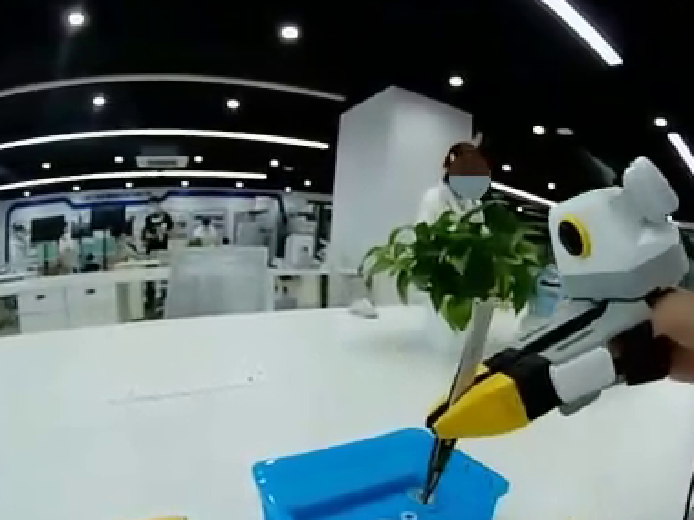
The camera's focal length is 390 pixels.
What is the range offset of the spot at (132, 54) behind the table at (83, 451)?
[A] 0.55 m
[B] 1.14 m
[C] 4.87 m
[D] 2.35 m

D

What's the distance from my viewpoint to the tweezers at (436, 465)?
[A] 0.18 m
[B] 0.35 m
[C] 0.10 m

A

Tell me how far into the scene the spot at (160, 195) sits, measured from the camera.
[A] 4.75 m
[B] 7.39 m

A

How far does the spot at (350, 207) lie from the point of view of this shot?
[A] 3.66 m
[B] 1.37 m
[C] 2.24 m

A

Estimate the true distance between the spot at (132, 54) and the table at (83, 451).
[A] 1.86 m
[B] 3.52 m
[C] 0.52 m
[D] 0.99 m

B

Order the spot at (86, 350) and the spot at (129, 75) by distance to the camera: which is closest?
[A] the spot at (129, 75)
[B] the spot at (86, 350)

B

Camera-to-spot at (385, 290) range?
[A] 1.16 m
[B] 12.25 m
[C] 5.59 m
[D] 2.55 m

D

